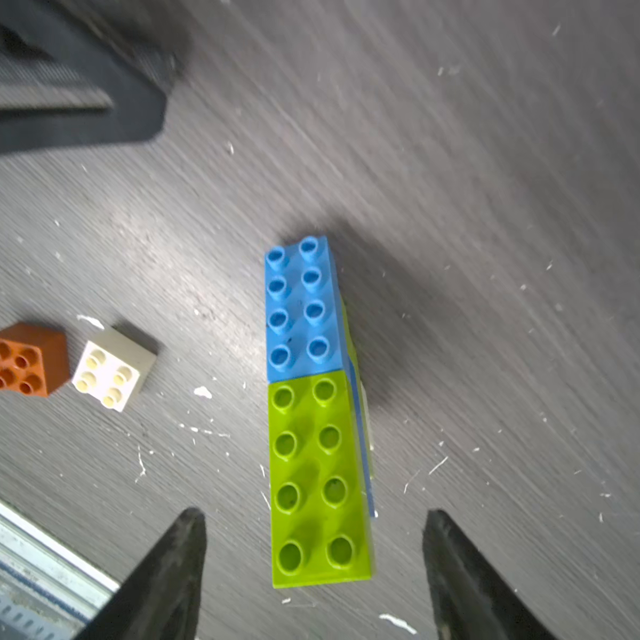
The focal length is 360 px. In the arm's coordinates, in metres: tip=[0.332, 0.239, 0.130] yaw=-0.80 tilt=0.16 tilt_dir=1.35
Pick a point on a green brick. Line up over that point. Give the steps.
Green brick: at (317, 481)
Going straight down, the gripper lands at: (354, 468)
Offset right in the image: about -0.012 m
Offset up in the image: about -0.005 m
Image right, in the arm's axes = (cos(yaw), sin(yaw)) = (cos(-0.80), sin(-0.80)) = (0.697, -0.717)
Image up, in the arm's axes = (-sin(yaw), cos(yaw)) = (0.717, 0.697)
Move = offset right * image right + offset up * image up = -0.012 * (0.697, -0.717) + (-0.005) * (0.717, 0.697) = (-0.012, 0.005) m
Goal = tip + move = (0.332, 0.239) + (-0.012, 0.005) = (0.320, 0.244) m
Distance to move = sqrt((-0.012)^2 + 0.005^2) = 0.013 m
Already lined up (within 0.02 m)? 0.013 < 0.02, so yes
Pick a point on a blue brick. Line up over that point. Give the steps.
Blue brick: at (303, 305)
Going straight down, the gripper lands at: (354, 468)
Offset right in the image: about -0.023 m
Offset up in the image: about 0.036 m
Image right, in the arm's axes = (cos(yaw), sin(yaw)) = (cos(-0.80), sin(-0.80)) = (0.697, -0.717)
Image up, in the arm's axes = (-sin(yaw), cos(yaw)) = (0.717, 0.697)
Move = offset right * image right + offset up * image up = -0.023 * (0.697, -0.717) + 0.036 * (0.717, 0.697) = (0.010, 0.042) m
Goal = tip + move = (0.332, 0.239) + (0.010, 0.042) = (0.342, 0.281) m
Distance to move = sqrt(0.010^2 + 0.042^2) = 0.043 m
Already lined up (within 0.02 m)? 0.043 >= 0.02, so no
